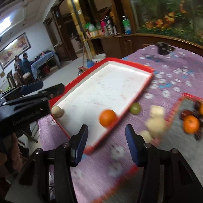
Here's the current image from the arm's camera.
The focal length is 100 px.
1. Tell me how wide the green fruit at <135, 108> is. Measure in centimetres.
2.6 centimetres
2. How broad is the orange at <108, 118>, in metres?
0.035 metres
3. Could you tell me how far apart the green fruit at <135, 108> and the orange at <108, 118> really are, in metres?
0.064 metres
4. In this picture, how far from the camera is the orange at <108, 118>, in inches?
6.9 inches
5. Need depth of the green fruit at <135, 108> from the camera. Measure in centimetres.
19.5 centimetres
